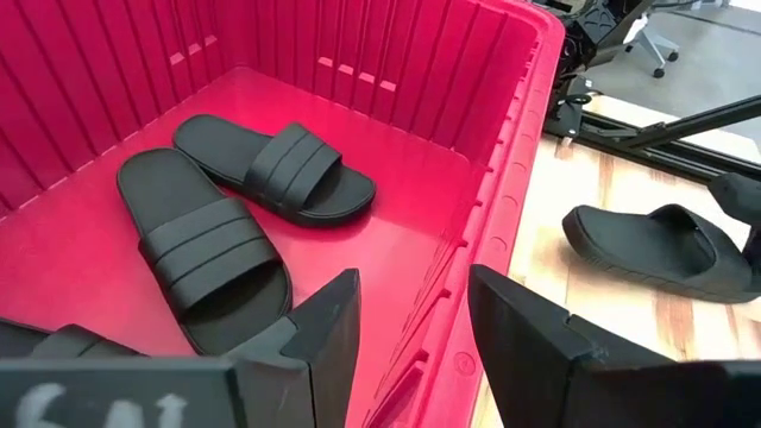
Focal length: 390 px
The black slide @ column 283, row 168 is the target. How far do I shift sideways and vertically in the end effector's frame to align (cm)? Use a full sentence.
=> To center the black slide @ column 283, row 168 on the tool axis, the gripper moves 11.4 cm to the left and 3.2 cm down.
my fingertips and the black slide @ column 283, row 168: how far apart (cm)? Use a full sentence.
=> The black slide @ column 283, row 168 lies roughly 31.8 cm from the fingertips.
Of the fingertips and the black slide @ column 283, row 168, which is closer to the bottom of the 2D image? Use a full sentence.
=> The fingertips are closer to the bottom edge than the black slide @ column 283, row 168.
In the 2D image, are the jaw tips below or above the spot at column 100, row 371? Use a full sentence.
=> In the 2D image, the jaw tips are above the spot at column 100, row 371.
